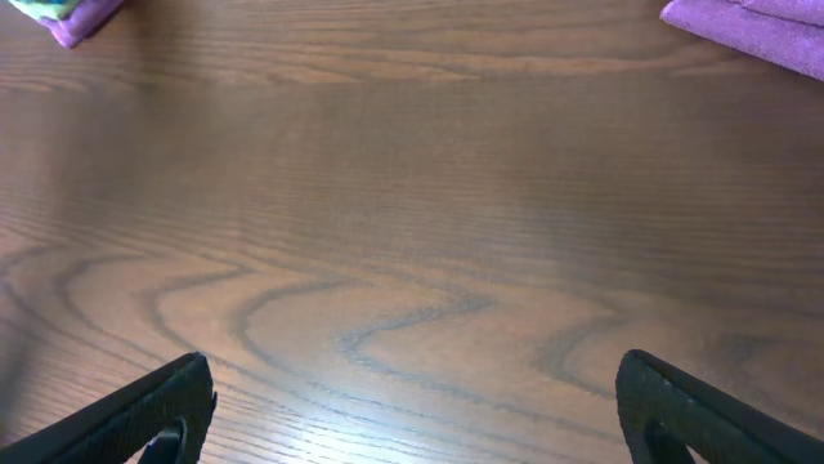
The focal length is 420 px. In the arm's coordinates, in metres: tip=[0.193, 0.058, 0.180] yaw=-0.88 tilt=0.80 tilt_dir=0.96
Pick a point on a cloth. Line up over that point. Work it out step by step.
Cloth: pixel (782, 40)
Going straight down, the gripper lands at: (488, 380)
Gap right in the image ≈ 0.199 m
Gap up in the image ≈ 0.205 m
Image right, in the arm's axes = (cos(yaw), sin(yaw)) = (cos(-0.88), sin(-0.88)) = (0.637, -0.771)
Image up, in the arm's axes = (-sin(yaw), cos(yaw)) = (0.771, 0.637)
Move = gap right * image right + gap up * image up = 0.199 * (0.637, -0.771) + 0.205 * (0.771, 0.637) = (0.285, -0.023) m
Target = tip + move = (0.193, 0.058) + (0.285, -0.023) = (0.478, 0.035) m
Length of the move = sqrt(0.285^2 + (-0.023)^2) = 0.286 m
Lined up already (within 0.02 m)? 0.286 >= 0.02, so no
